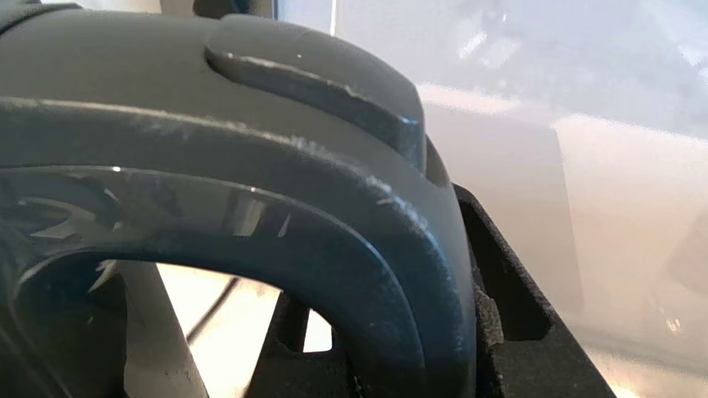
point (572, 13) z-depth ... 0.266 meters.
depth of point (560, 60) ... 0.282 meters.
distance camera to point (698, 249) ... 0.321 meters.
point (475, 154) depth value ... 0.332 meters.
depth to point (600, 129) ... 0.296 meters.
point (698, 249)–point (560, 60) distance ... 0.168 meters.
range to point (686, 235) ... 0.318 meters.
